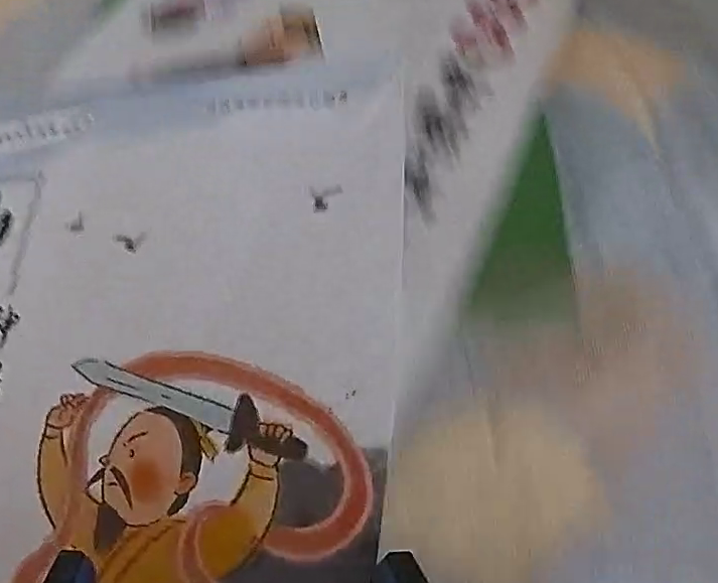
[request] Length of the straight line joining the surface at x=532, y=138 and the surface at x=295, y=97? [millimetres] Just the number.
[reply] 68
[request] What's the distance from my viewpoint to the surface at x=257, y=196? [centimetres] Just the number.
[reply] 16.0
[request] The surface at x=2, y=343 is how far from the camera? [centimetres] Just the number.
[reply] 14.8
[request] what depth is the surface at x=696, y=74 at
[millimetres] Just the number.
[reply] 174
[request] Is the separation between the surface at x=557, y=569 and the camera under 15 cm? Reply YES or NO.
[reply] YES
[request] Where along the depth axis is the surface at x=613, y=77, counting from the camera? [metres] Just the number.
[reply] 0.173
